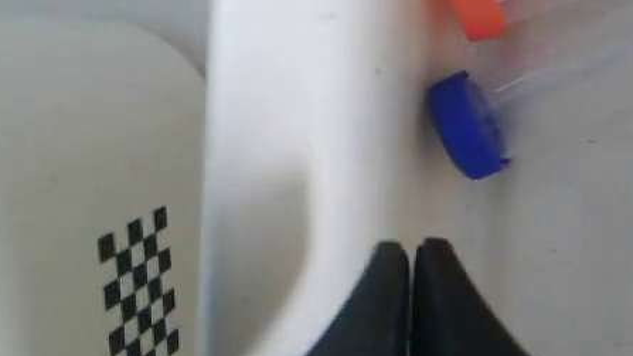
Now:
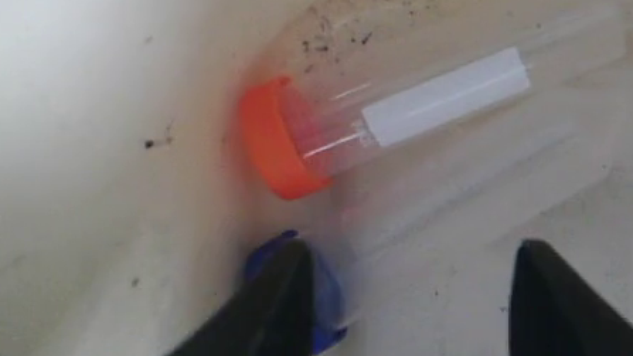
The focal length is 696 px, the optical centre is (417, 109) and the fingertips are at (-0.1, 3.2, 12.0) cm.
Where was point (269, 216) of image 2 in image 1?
[447, 57]
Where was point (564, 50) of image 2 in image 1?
out of view
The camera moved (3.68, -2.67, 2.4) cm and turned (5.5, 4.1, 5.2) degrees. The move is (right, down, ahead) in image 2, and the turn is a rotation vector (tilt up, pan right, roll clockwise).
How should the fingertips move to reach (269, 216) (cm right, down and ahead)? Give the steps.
Same point in image 1: (447, 57)
Lens distortion: small
Corrected for the turn = (447, 57) rotated by (-5.5, -4.1, -5.2) degrees = (395, 124)
Disparity in x = 395 − 269 = 126 px
Pixels from centre = 395 − 417 = -22 px
Depth = (focal length × move right − pixels from centre × move ahead) ÷ disparity = (696 × 3.68 − (-22) × 2.4) ÷ 126 = (2561.28 − (-52.8)) ÷ 126 = 2614.08 ÷ 126 = 20.7 cm
Right of the camera = (x − centre x) × depth ÷ focal length = (269 − 417) × 20.7 ÷ 696 = -4.4 cm
Down from the camera = (y − centre y) × depth ÷ focal length = (216 − 109) × 20.7 ÷ 696 = 3.2 cm
Offset = (right, down, depth) − fingertips = (-4.4, 3.2, 20.7) − (-0.1, 3.2, 12.0) = (-4.3, 0.0, 8.7) cm
Between the fingers? no
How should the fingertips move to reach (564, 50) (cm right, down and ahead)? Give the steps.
Same point in image 1: out of view, so can't triangulate
Estimated depth ≈ 19.5 cm
Right of the camera = (x − centre x) × depth ÷ focal length = (564 − 417) × 19.5 ÷ 696 = 4.1 cm
Down from the camera = (y − centre y) × depth ÷ focal length = (50 − 109) × 19.5 ÷ 696 = -1.7 cm
Offset = (right, down, depth) − fingertips = (4.1, -1.7, 19.5) − (-0.1, 3.2, 12.0) = (4.2, -4.9, 7.5) cm
Between the fingers? no
